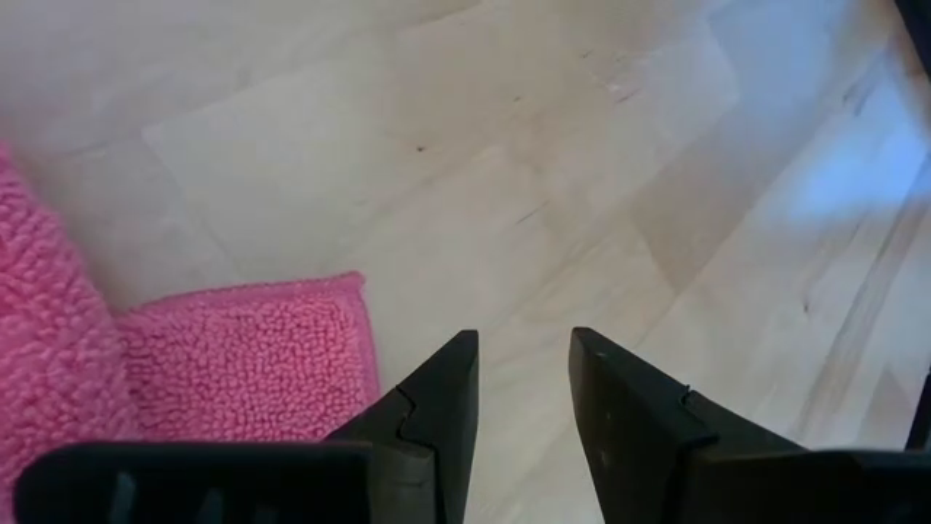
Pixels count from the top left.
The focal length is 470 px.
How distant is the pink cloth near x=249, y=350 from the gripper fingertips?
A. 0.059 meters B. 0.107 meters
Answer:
A
